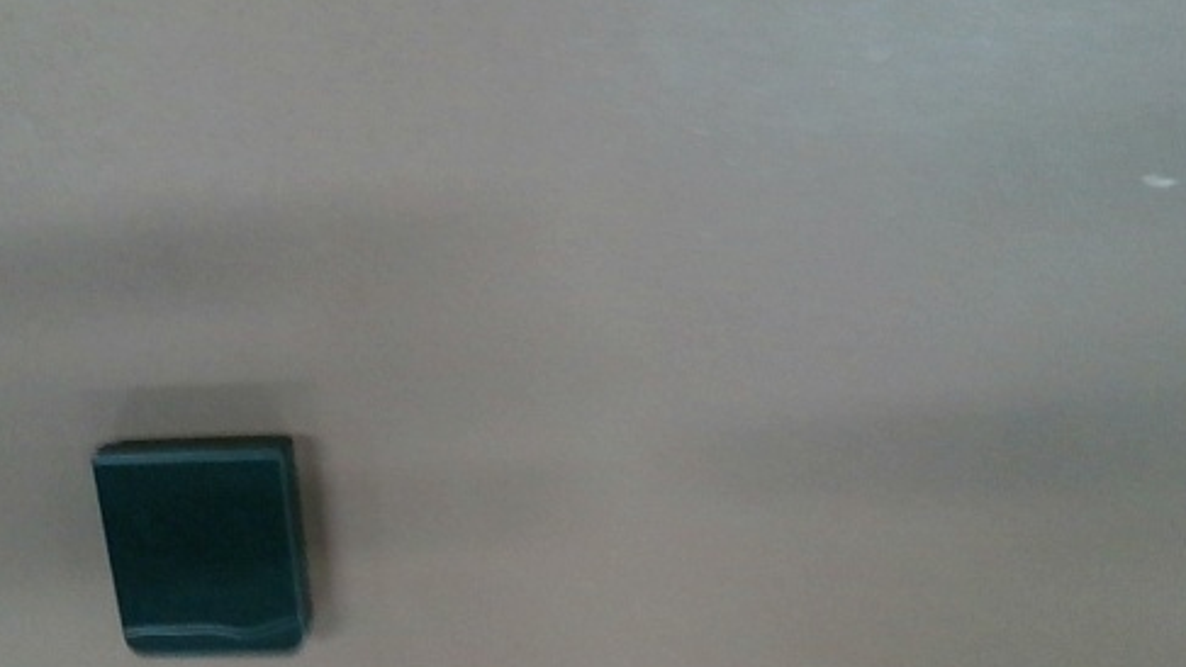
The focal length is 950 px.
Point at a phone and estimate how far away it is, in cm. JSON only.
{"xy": [203, 546], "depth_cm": 34.1}
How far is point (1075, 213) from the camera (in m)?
0.302
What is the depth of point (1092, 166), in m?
0.297
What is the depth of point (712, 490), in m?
0.338
